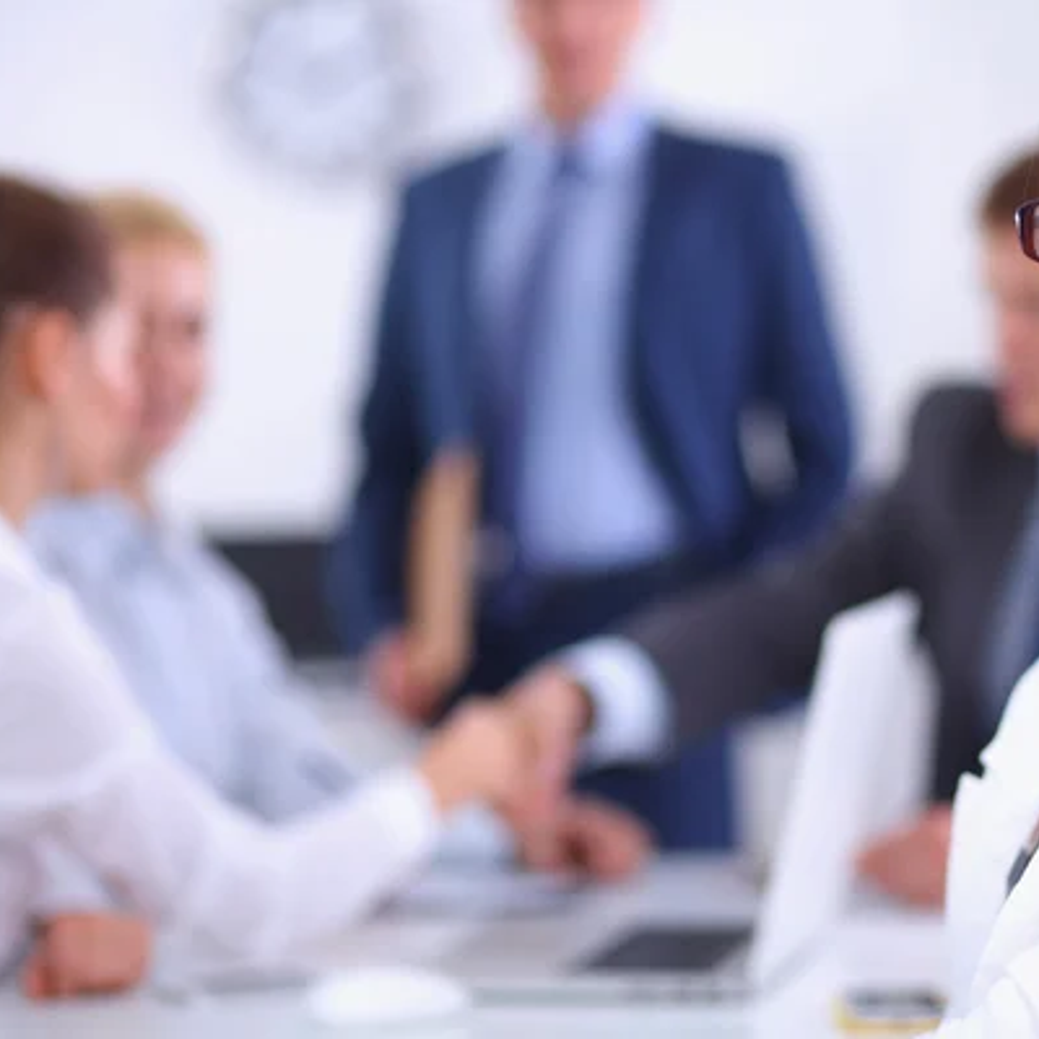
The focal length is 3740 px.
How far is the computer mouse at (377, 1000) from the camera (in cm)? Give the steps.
Opposite edges: (304, 999), (469, 992)
True size ≈ 11.4 cm
Size in the image = √((469 - 304)² + (999 - 992)²) = 165 px
Depth = focal length × true size / size in the image = 3740 × 11.4 / 165 = 258.4 cm
